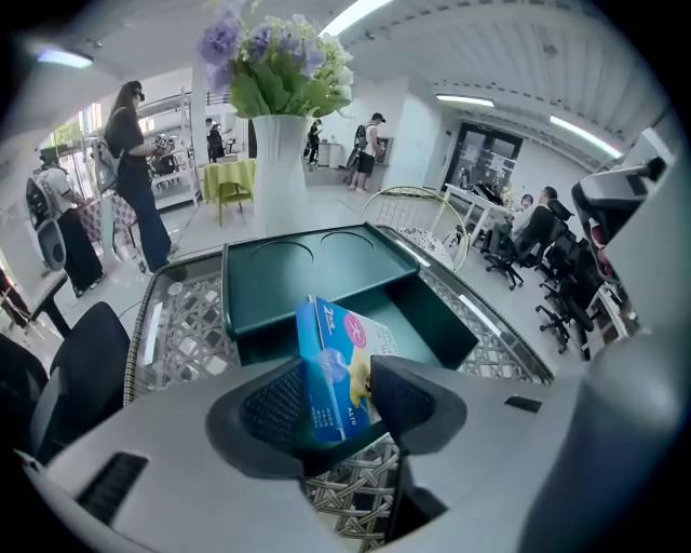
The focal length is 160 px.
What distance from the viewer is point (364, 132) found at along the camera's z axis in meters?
2.426

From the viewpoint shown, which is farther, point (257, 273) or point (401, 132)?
point (401, 132)

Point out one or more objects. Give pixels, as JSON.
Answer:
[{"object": "dark green open box", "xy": [427, 324]}]

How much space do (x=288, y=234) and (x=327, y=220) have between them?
1.966 m

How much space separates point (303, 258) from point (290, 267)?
0.074ft

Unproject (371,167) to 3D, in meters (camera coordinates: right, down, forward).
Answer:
(0.635, -2.257, 2.973)

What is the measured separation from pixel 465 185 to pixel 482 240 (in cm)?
127.8

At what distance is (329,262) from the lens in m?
0.207

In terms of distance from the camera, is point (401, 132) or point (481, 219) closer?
point (481, 219)

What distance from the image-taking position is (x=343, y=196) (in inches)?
121.73

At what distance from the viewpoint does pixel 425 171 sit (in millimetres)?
3649

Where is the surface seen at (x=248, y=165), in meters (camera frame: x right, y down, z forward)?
(-0.950, -1.146, 1.353)

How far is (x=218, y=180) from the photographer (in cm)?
124.1

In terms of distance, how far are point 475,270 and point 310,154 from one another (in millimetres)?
5510

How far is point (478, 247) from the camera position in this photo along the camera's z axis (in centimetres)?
221.3

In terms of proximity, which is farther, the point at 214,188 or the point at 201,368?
the point at 214,188

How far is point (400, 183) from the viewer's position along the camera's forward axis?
3.544 metres

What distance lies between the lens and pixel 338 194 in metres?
3.107
